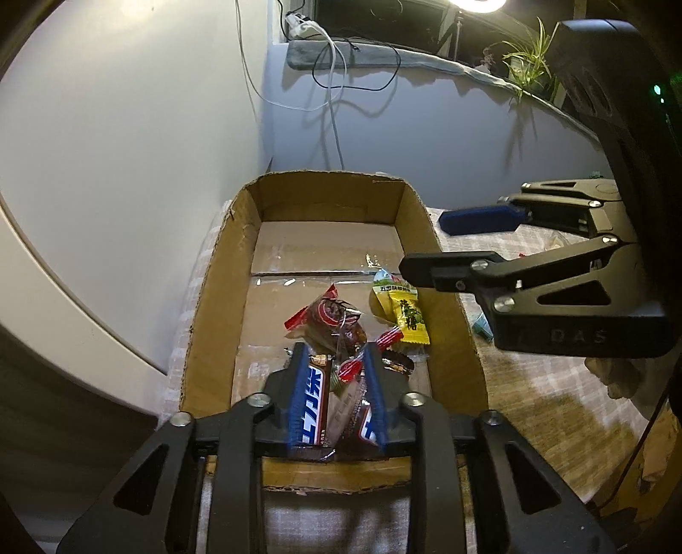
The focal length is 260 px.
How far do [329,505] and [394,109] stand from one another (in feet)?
2.424

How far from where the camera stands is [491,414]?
0.065 metres

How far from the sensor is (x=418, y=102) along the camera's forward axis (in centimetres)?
52.3

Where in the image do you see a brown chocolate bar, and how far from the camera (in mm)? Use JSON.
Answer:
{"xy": [316, 401], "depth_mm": 152}

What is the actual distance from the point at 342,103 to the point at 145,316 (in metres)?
0.622

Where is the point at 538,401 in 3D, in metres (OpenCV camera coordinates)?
(0.192, 0.113, 0.174)

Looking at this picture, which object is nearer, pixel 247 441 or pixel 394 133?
pixel 247 441

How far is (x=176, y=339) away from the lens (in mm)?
213

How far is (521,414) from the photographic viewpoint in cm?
16.8

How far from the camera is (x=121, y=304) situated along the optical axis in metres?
0.141

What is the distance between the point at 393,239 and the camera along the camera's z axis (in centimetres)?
27.8

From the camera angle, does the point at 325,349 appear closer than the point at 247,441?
No

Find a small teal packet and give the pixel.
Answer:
(482, 326)

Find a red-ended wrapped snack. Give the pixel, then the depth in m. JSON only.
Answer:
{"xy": [328, 315], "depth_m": 0.183}

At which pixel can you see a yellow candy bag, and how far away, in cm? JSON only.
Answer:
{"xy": [405, 315], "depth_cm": 19.7}

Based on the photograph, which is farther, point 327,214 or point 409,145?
point 409,145

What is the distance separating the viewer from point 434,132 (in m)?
0.590

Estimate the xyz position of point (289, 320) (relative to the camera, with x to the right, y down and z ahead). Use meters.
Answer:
(-0.037, 0.030, 0.202)

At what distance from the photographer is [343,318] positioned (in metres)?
0.181

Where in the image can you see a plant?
(529, 64)

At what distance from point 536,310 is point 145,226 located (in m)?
0.245

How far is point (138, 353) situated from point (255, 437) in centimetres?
16.0

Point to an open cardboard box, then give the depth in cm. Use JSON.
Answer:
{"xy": [205, 307], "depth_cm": 15.7}
